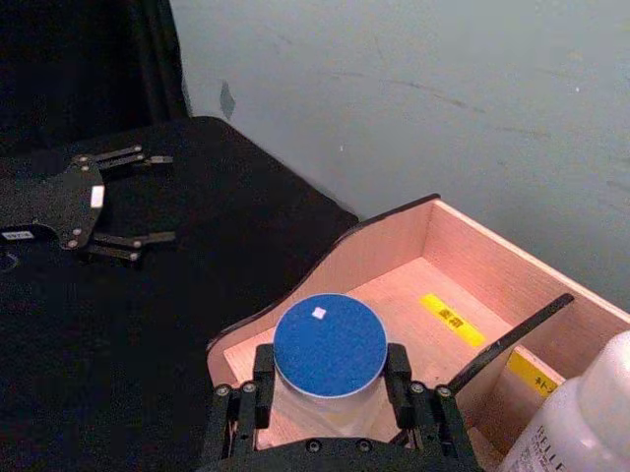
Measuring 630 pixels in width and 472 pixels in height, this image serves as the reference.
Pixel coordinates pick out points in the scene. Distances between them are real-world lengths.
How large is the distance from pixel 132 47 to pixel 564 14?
787 millimetres

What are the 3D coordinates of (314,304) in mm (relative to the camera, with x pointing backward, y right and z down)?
(-165, 1, 29)

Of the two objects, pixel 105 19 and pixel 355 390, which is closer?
pixel 355 390

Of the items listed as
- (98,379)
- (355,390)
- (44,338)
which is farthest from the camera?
(44,338)

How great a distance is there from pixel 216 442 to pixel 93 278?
0.364 metres

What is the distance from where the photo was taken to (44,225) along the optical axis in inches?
10.73

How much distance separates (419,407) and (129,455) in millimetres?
239

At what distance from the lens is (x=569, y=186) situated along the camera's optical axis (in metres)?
0.276

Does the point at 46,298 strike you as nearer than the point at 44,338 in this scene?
No

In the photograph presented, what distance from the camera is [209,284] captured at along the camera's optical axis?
1.337 feet

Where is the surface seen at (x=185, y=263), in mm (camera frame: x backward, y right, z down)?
(-435, -143, 30)

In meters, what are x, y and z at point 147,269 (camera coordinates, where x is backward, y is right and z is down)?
(-0.425, -0.182, 0.037)

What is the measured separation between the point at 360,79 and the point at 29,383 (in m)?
0.416

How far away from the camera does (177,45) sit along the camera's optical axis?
31.95 inches

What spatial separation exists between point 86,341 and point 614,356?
38.2cm

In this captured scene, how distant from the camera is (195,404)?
0.302 meters

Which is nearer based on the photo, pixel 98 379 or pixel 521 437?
pixel 521 437

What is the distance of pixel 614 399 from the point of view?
0.113 meters

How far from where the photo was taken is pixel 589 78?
0.793 feet

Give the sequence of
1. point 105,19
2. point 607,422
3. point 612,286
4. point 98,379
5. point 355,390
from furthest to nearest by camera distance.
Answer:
point 105,19, point 98,379, point 612,286, point 355,390, point 607,422

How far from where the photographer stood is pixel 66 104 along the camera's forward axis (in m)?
0.751

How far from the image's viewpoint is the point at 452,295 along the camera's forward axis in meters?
0.280

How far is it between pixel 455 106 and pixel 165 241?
0.855 ft
